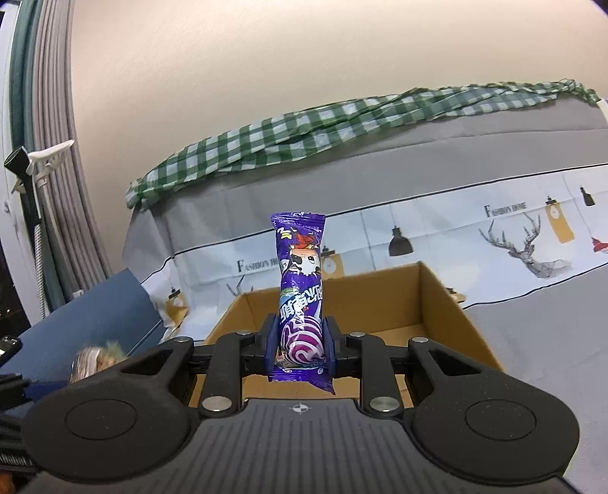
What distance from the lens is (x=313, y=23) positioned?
2.216ft

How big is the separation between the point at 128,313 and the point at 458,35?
1234mm

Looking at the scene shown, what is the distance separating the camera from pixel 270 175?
0.655 m

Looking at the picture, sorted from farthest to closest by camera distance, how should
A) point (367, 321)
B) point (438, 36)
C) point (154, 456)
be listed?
point (438, 36) > point (367, 321) > point (154, 456)

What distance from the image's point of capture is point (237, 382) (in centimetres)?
6.7

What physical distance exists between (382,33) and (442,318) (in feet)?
2.779

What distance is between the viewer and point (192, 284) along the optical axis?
0.690m

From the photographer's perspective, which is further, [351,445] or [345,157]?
[345,157]

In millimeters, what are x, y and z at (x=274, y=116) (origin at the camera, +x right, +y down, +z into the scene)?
(-81, -418, 776)

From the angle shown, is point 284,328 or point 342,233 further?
point 342,233

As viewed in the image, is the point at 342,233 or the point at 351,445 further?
the point at 342,233

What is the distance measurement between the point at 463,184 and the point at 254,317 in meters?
0.548

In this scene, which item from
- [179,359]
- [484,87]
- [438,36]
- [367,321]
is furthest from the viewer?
[438,36]

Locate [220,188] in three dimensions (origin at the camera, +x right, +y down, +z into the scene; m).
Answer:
(-0.200, -0.169, 0.678)

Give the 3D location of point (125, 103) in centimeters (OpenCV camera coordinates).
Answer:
(-66.2, -57.5, 80.3)

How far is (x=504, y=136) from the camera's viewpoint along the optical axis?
1.816ft

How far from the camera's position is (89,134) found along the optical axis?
2.770 ft

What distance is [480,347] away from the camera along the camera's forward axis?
19.2 cm

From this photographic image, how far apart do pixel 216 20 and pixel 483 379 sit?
1113 millimetres

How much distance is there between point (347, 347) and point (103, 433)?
0.084m

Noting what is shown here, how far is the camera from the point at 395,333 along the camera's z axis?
0.400 m

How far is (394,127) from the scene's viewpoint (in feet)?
1.969

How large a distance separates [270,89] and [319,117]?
24.5 centimetres
